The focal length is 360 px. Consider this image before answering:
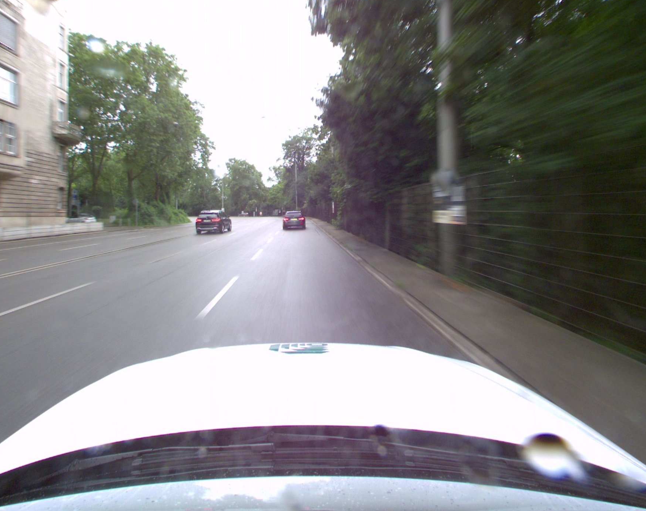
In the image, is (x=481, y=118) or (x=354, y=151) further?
(x=354, y=151)

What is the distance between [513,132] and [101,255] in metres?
13.1

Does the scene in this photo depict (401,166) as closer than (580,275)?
No

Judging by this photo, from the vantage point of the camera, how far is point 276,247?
14.8 meters

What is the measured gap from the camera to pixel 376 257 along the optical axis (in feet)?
33.9

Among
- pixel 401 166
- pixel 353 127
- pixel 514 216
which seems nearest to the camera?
pixel 514 216

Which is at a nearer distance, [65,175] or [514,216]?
[514,216]

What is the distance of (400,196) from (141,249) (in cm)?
1042

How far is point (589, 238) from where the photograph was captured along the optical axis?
20.0 ft

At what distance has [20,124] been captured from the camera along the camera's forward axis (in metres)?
21.4

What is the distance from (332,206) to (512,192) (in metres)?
24.0

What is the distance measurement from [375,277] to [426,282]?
1.39 m

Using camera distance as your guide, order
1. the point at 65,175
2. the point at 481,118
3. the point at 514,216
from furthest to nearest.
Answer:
1. the point at 65,175
2. the point at 514,216
3. the point at 481,118

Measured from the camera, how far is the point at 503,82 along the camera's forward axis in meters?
3.76

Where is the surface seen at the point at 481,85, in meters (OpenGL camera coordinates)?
(1.71, 1.83, -3.84)

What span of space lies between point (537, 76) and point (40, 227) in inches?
1085

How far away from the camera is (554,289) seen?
5976 mm

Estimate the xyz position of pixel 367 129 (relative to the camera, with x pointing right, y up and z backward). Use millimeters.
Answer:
(1388, 3989, -11198)

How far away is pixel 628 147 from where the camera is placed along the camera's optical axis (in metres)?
3.66

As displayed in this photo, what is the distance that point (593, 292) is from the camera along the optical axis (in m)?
6.39

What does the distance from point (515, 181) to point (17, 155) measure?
28406mm

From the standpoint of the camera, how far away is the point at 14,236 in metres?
19.8

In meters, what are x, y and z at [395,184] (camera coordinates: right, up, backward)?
(2.32, 2.32, -11.76)
